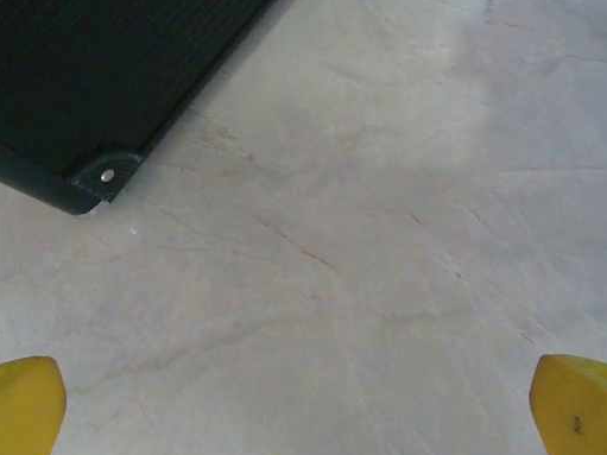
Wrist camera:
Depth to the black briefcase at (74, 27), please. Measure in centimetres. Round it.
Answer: 14 cm
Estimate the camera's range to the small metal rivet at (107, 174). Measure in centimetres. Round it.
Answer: 19 cm
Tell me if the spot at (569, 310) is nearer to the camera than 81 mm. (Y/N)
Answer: N
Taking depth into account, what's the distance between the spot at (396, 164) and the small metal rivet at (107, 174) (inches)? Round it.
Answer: 5 in
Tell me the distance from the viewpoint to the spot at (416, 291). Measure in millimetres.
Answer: 182 mm
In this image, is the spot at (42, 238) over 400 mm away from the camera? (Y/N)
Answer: N
